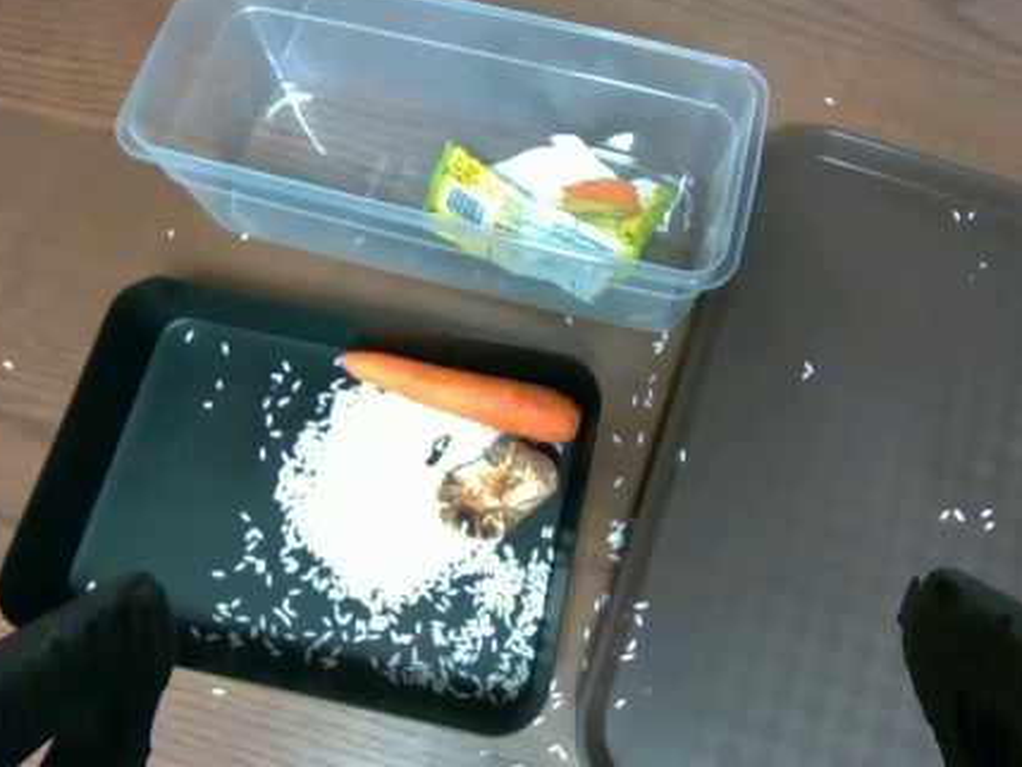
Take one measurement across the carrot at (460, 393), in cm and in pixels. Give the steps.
True span ≈ 13.5 cm
Opposite edges: (343, 364), (579, 423)
Span in pixels = √((579 - 343)² + (423 - 364)²) = 243 px
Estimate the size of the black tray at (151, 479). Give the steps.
True span ≈ 27.6 cm
Opposite edges: (56, 442), (571, 556)
Span in pixels = √((571 - 56)² + (556 - 442)²) = 527 px
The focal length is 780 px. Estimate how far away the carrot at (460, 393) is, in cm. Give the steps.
Depth = focal length × true span / span in pixels = 780 × 13.5 / 243 = 43.3 cm
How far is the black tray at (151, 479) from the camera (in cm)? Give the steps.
Depth = focal length × true span / span in pixels = 780 × 27.6 / 527 = 40.9 cm
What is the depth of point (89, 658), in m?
0.078
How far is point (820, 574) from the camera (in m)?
0.409
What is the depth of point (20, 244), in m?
0.471
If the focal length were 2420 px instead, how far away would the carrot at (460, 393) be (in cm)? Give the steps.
Depth = focal length × true span / span in pixels = 2420 × 13.5 / 243 = 134.4 cm
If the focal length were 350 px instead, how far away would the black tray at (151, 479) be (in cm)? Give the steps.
Depth = focal length × true span / span in pixels = 350 × 27.6 / 527 = 18.3 cm
